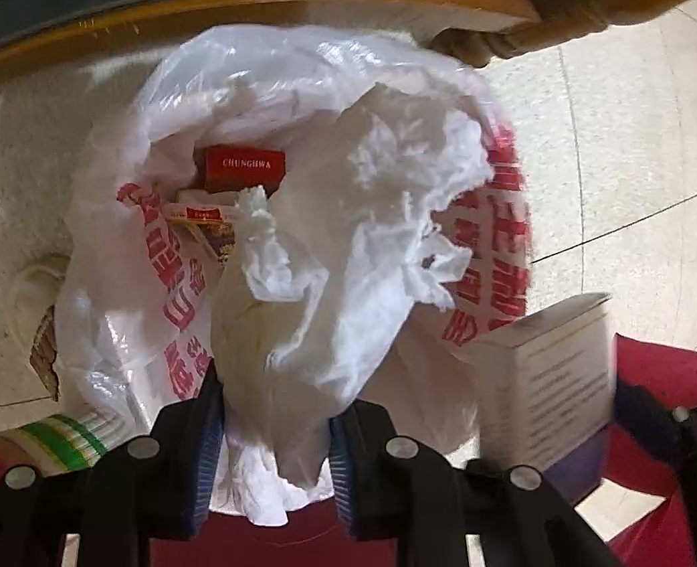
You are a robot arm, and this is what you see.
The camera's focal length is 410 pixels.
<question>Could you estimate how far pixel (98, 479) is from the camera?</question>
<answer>About 2.3 inches</answer>
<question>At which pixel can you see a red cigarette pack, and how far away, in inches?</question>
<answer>(243, 169), 10.0 inches</answer>
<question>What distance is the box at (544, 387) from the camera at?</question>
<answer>About 4.5 inches</answer>
